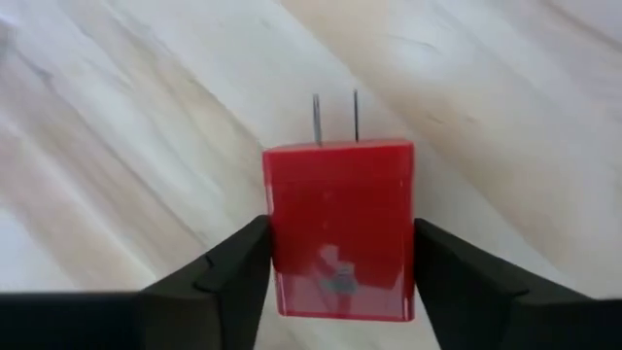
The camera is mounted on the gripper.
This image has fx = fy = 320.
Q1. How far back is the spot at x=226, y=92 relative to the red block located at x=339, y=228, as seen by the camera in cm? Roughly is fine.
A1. about 3 cm

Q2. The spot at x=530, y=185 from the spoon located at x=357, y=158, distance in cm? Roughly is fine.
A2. I don't see a spoon.

